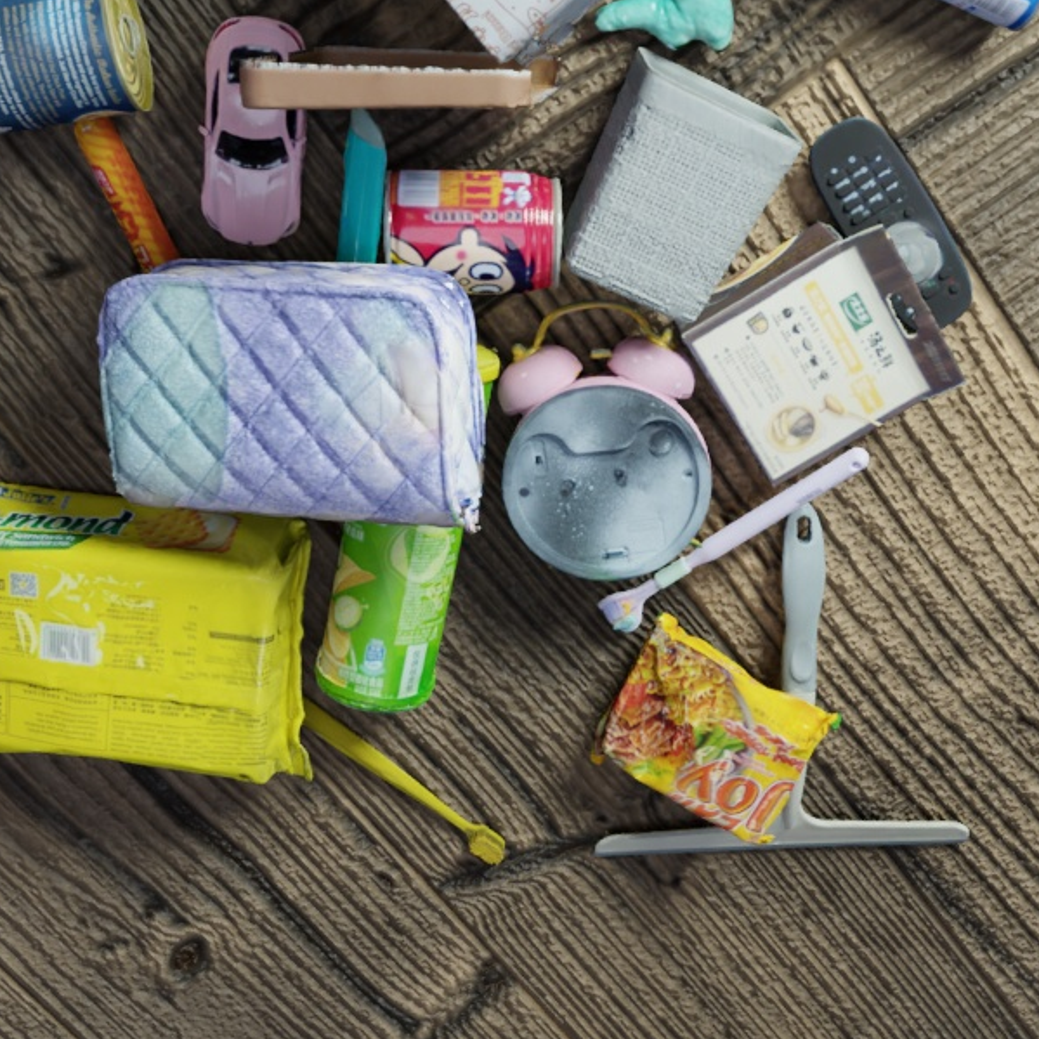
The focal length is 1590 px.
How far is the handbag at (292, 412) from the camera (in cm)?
82.0
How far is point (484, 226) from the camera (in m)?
0.826
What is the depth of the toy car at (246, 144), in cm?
84.7
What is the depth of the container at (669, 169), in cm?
85.1
